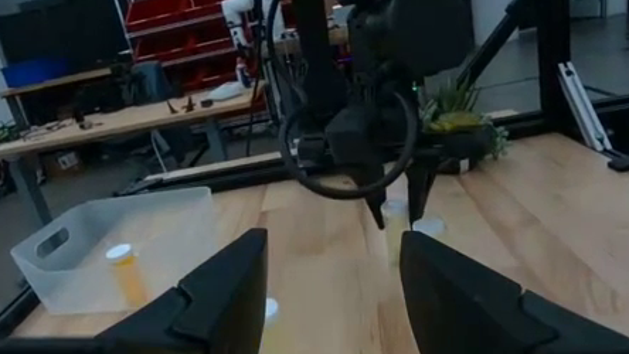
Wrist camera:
Input: how much further forward from the gripper tips to the white cap at x=119, y=251
Use centimetres.
Output: 31.9 cm
Input: Estimate the left/right move needed to align the gripper with the white cap at x=119, y=251. Use centimetres.
Output: left 19.8 cm
